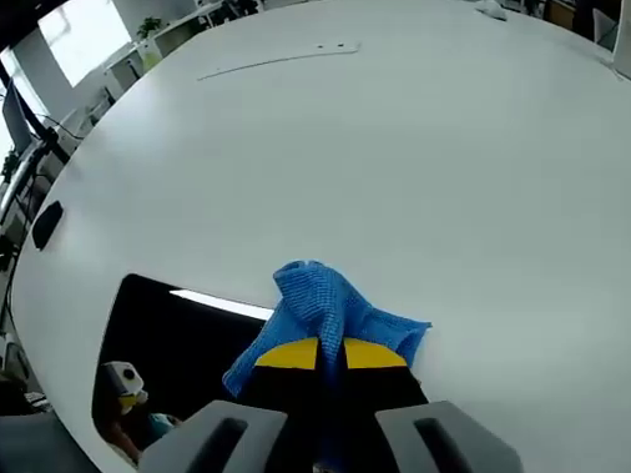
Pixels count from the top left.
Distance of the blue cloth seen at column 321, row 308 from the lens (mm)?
approximately 106 millimeters
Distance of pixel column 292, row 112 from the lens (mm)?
approximately 256 millimeters
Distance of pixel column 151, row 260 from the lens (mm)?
approximately 195 millimeters
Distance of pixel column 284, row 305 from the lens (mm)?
approximately 118 millimeters
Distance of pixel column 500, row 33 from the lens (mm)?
approximately 325 millimeters
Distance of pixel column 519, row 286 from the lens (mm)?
approximately 123 millimeters
